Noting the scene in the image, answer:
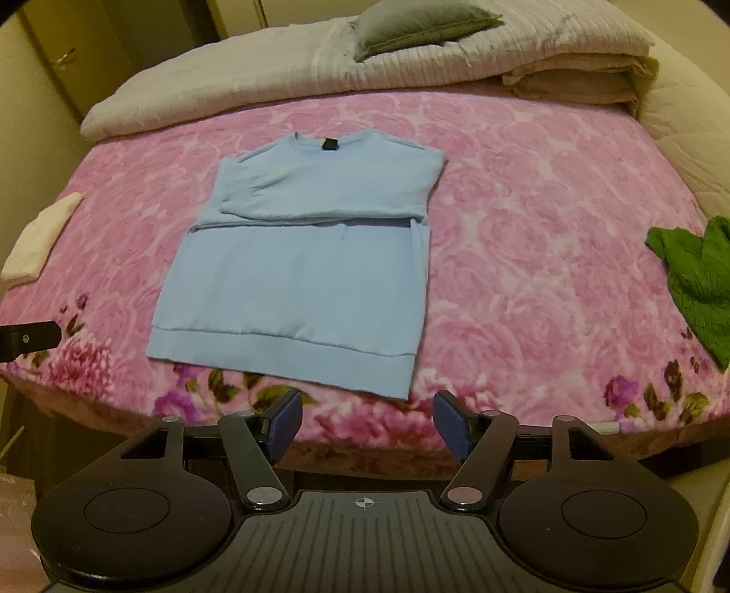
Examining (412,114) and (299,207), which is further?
(412,114)

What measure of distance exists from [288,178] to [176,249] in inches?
10.30

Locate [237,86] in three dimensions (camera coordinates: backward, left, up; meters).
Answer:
(-0.737, 0.368, 0.654)

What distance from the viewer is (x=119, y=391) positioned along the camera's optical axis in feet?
1.49

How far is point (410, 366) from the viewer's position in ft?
1.35

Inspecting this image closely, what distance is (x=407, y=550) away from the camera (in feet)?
0.15

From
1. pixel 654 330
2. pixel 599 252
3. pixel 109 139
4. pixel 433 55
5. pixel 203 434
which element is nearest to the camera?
pixel 203 434

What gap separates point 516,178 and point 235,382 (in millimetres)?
600

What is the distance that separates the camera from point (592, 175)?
552mm

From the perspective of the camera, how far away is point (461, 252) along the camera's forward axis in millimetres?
500

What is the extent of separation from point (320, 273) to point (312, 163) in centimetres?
28.2

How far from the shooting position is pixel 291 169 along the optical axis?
62.7cm

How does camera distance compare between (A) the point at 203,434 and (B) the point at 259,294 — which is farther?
(B) the point at 259,294

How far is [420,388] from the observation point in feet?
1.34

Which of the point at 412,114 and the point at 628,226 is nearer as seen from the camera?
the point at 628,226

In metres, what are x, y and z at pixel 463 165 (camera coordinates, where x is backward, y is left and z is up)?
(-0.596, -0.183, 0.300)

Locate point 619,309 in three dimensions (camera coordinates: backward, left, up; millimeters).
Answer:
(-417, -383, 16)

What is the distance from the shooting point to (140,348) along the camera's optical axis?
0.48 metres

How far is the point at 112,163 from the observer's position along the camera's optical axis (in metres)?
0.81

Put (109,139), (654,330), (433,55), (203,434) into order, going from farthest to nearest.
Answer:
(109,139)
(433,55)
(654,330)
(203,434)

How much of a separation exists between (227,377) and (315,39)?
41.39 inches

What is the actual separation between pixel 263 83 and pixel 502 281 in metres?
0.81

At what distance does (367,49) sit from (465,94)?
283mm
